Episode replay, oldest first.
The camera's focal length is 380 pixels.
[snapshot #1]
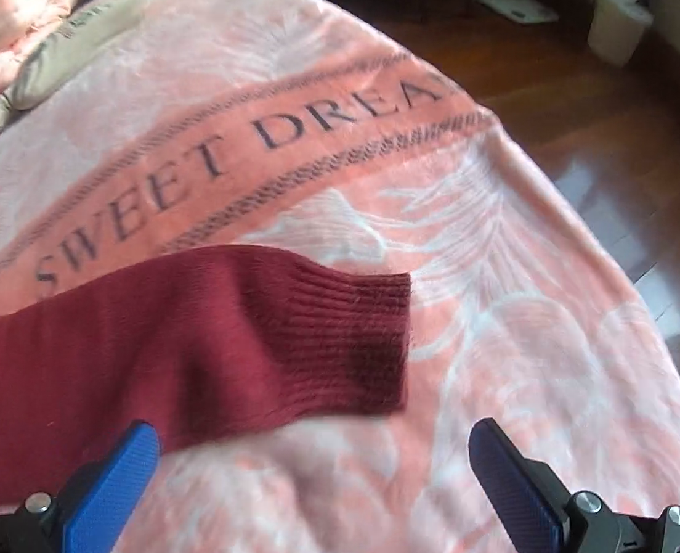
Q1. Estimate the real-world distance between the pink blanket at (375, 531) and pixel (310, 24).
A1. 0.468 metres

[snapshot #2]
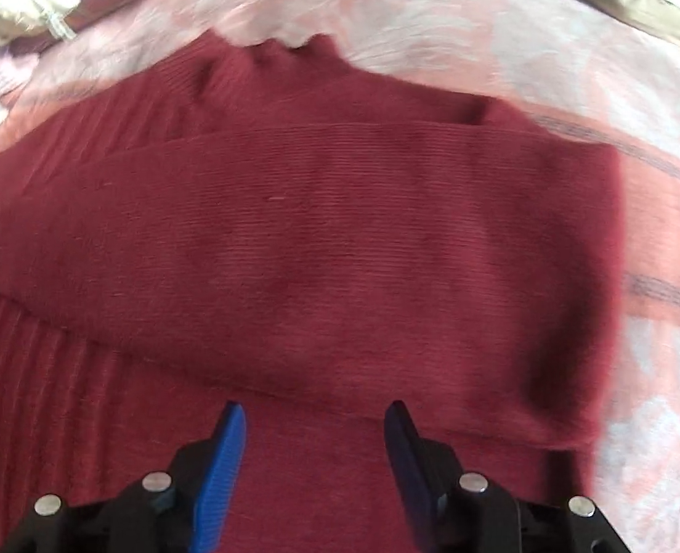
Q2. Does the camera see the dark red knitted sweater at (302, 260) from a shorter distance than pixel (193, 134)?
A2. yep

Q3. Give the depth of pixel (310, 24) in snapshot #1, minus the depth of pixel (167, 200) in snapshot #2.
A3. 0.175 metres

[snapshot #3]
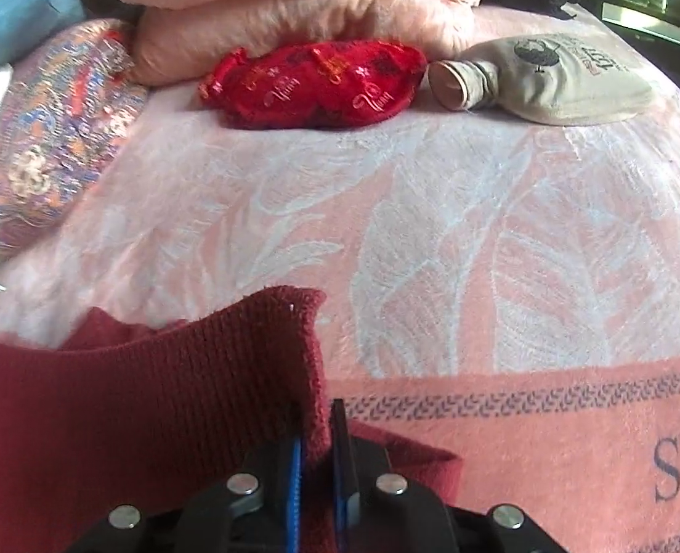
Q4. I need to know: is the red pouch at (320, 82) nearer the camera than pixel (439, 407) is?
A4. nope

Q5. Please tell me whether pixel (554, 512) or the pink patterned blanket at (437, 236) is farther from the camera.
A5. the pink patterned blanket at (437, 236)

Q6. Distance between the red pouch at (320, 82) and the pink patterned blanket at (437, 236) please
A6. 0.241 metres

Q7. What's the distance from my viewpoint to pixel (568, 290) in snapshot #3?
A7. 0.225 metres

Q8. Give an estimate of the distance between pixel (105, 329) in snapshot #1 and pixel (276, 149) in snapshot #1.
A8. 0.174 metres

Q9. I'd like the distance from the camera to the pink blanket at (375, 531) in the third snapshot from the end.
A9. 0.163 metres

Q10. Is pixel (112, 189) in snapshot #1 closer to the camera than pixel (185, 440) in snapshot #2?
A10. nope

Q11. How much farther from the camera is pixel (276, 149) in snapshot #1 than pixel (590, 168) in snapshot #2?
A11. 0.077 metres

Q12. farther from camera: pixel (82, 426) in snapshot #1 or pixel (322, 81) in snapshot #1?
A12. pixel (322, 81) in snapshot #1

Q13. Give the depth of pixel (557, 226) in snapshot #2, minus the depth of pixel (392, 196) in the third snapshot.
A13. -0.131 metres

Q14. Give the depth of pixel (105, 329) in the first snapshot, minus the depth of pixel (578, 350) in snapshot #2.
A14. 0.062 metres

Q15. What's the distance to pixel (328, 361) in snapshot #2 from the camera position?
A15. 0.156 metres

